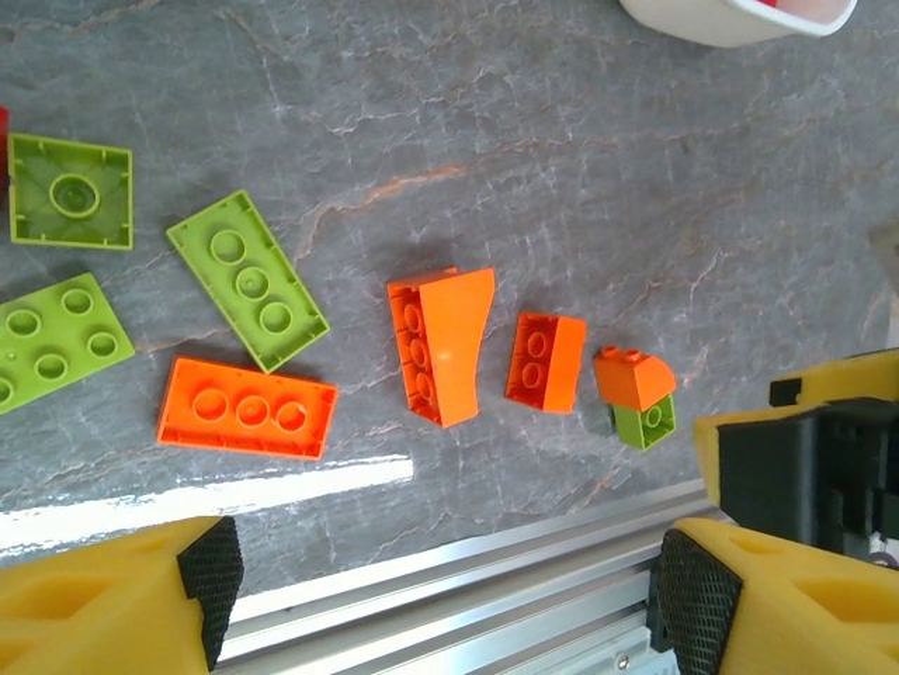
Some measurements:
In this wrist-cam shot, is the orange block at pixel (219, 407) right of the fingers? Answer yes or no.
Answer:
No.
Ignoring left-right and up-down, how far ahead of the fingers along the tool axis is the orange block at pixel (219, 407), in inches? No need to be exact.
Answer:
Roughly 4 in.
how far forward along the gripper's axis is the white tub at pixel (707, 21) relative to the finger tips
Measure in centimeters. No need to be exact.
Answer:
Roughly 27 cm.
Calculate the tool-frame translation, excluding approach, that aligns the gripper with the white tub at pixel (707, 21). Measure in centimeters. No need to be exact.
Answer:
14 cm to the right, then 10 cm up.
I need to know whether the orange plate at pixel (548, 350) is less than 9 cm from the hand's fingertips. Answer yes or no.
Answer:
No.
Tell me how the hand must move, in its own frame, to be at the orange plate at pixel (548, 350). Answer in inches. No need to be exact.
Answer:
2 in to the right, then 2 in down, then 7 in forward.
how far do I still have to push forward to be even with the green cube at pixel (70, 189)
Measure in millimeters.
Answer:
Roughly 102 mm.
